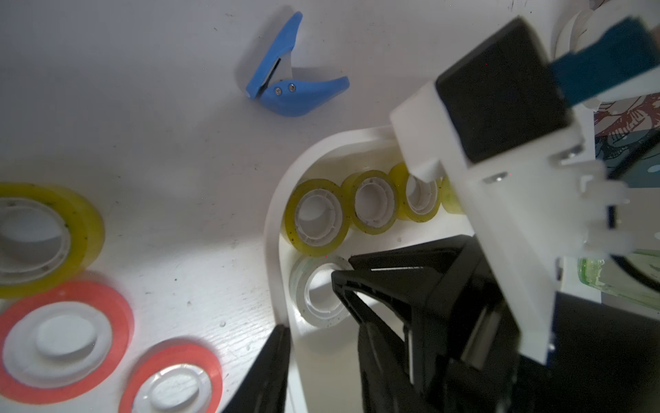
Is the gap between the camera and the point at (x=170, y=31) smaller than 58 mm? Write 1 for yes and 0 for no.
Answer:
0
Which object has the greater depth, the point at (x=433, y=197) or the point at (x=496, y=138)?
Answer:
the point at (x=433, y=197)
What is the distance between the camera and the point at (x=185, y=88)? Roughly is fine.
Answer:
138 mm
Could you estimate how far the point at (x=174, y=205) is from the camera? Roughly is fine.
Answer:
138 mm
